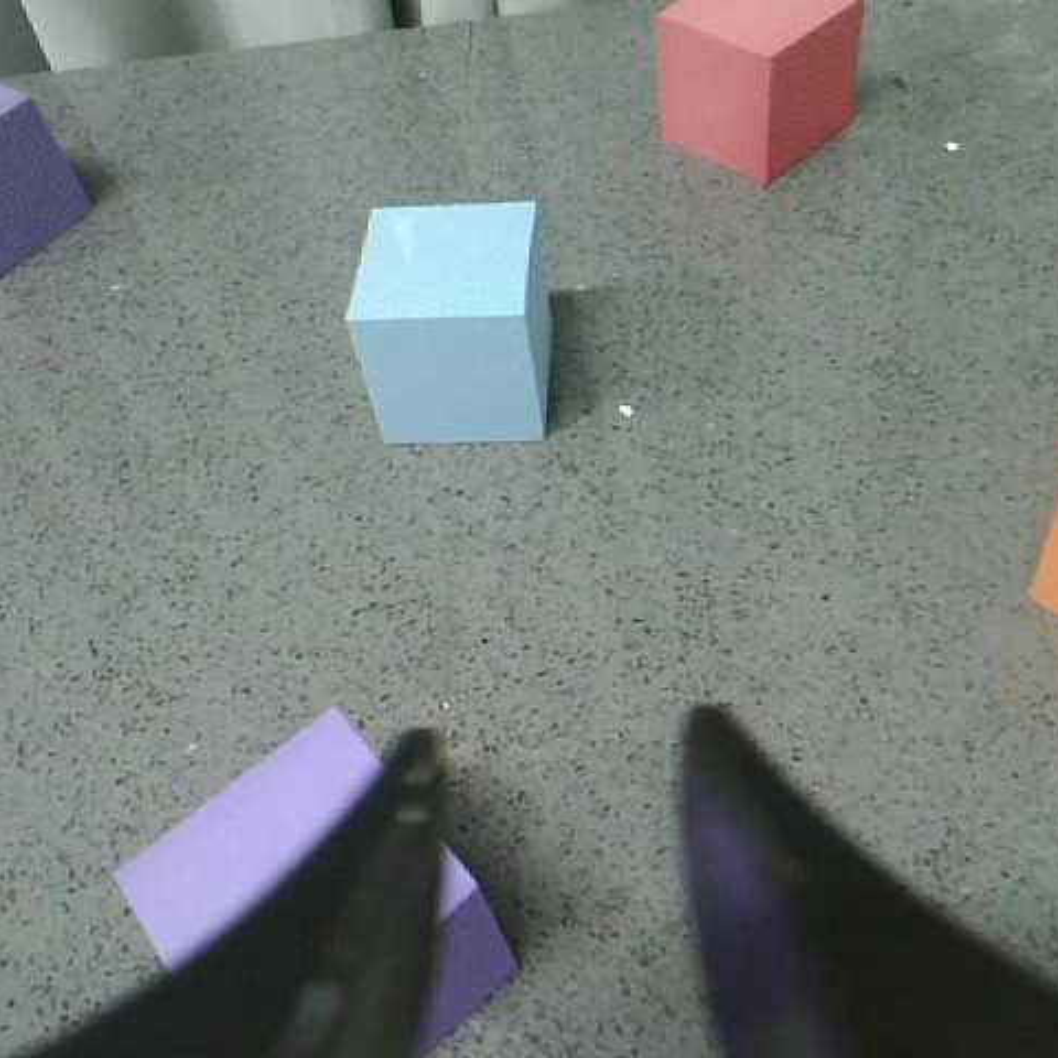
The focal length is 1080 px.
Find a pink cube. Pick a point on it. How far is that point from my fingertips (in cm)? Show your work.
Where the fingertips would meet: at (581, 801), depth ≈ 11.7 cm
Pink cube: at (759, 76), depth ≈ 43.9 cm
Ahead = object depth - fingertip depth = 43.9 - 11.7 = 32.2 cm
Right of the fingertips ≈ 8.0 cm
Down from the fingertips ≈ -20.4 cm
Distance = sqrt(ahead^2 + right^2 + down^2) = sqrt(32.2^2 + 8.0^2 + (-20.4)^2) = 38.9 cm
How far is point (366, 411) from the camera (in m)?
0.416
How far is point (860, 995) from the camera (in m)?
0.066
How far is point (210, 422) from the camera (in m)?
0.422
